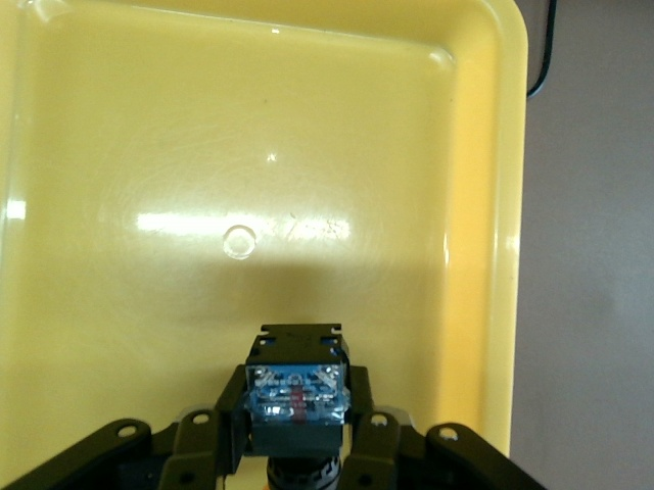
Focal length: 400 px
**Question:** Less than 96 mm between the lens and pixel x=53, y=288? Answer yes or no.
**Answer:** No.

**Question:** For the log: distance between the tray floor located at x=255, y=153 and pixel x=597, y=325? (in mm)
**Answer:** 211 mm.

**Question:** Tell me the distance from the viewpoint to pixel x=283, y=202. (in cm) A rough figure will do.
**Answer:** 20 cm.

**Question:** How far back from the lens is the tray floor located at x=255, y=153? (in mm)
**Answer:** 199 mm.

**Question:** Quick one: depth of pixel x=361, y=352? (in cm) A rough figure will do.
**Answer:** 20 cm.

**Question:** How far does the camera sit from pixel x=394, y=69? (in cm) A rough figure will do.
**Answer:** 21 cm.

